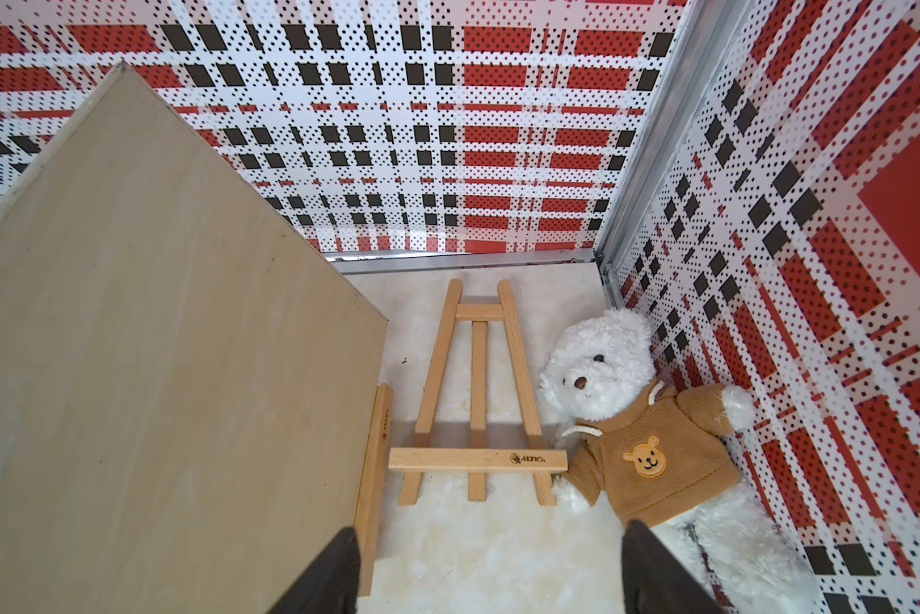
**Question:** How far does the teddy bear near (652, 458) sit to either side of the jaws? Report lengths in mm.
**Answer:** Right: 167 millimetres.

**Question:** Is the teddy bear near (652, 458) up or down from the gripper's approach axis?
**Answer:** Down.

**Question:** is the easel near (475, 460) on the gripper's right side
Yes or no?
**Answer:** No.

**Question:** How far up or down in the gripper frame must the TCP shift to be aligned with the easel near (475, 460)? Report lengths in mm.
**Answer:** Down: 206 millimetres.

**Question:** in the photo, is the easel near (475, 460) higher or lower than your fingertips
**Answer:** Higher.

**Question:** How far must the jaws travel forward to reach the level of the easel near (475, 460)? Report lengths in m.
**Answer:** Approx. 0.248 metres.

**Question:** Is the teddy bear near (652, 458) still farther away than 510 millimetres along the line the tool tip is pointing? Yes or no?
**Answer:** No.

